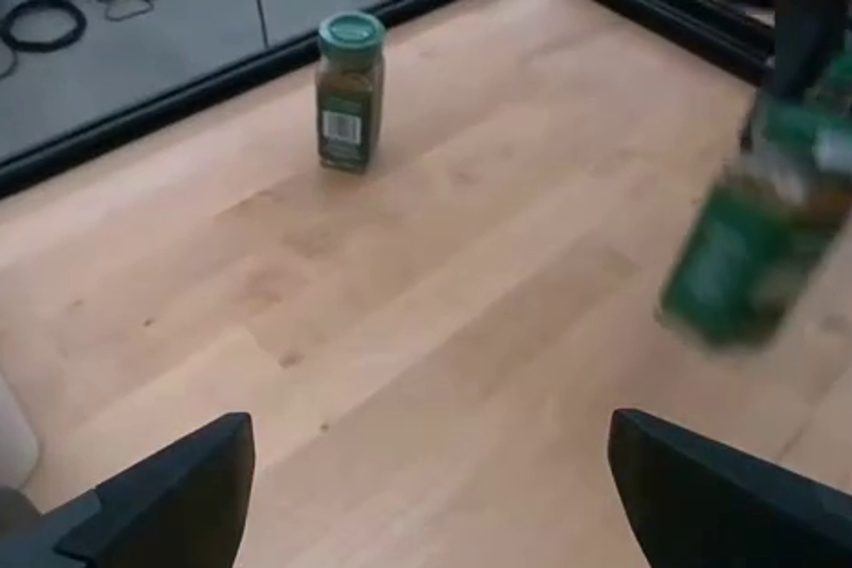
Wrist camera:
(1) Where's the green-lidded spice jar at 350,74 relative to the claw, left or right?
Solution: Looks like left.
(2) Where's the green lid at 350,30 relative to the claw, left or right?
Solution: Looks like left.
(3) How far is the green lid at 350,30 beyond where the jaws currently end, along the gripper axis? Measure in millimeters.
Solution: Approx. 346mm.
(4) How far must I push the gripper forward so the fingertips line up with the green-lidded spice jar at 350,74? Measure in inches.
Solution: 13.7in along the approach axis.
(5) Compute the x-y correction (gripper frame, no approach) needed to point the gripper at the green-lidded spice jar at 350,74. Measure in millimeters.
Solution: It's 24mm left and 86mm up in the gripper's frame.
